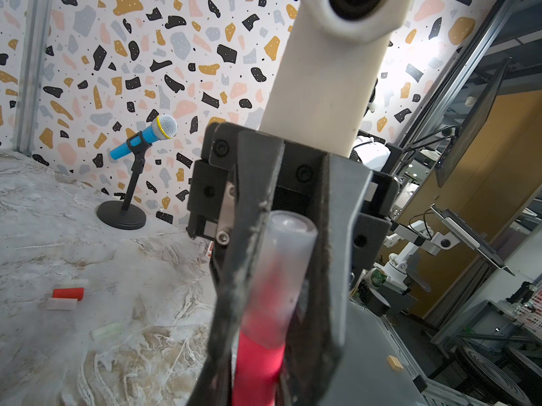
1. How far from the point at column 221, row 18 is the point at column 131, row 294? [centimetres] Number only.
64.7
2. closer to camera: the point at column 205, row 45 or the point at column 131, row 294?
point at column 131, row 294
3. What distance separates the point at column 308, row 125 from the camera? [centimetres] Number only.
11.5
